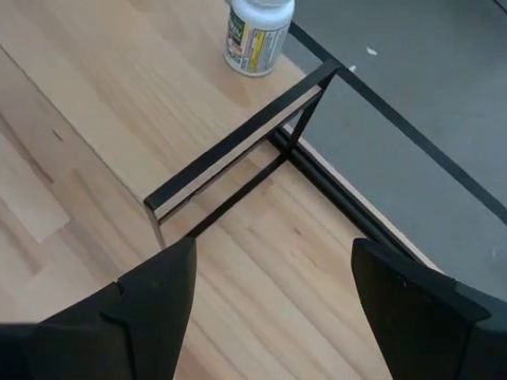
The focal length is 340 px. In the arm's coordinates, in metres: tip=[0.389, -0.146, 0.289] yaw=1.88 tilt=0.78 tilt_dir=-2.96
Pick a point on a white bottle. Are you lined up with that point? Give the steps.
White bottle: at (261, 17)
Spot straight below the gripper: (222, 315)
Error right in the image ~ 0.009 m
Error up in the image ~ 0.192 m
Image right, in the arm's axes = (cos(yaw), sin(yaw)) = (cos(1.88), sin(1.88)) = (-0.304, 0.953)
Image up, in the arm's axes = (-sin(yaw), cos(yaw)) = (-0.953, -0.304)
Move = error right * image right + error up * image up = 0.009 * (-0.304, 0.953) + 0.192 * (-0.953, -0.304) = (-0.186, -0.050) m
New position = tip + move = (0.389, -0.146) + (-0.186, -0.050) = (0.203, -0.196) m
Length of the move = sqrt((-0.186)**2 + (-0.050)**2) = 0.193 m
Lined up (within 0.02 m)? 0.193 >= 0.02, so no
